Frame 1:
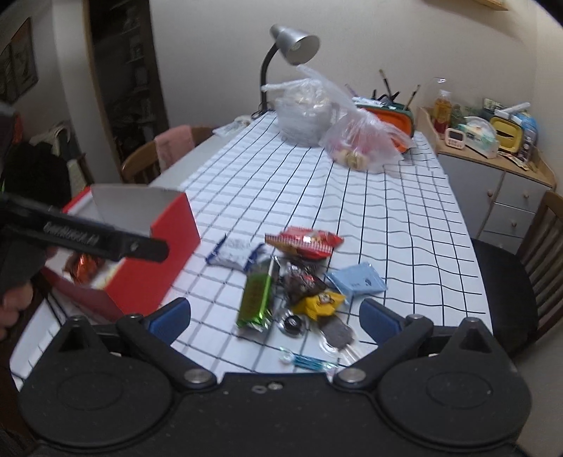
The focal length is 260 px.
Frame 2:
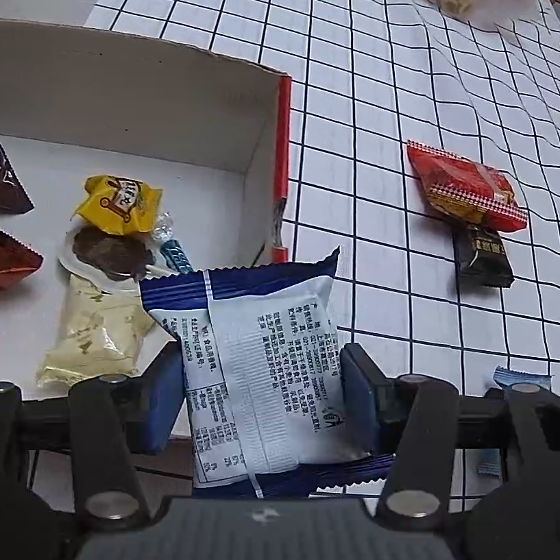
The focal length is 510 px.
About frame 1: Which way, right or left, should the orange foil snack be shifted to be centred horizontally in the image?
right
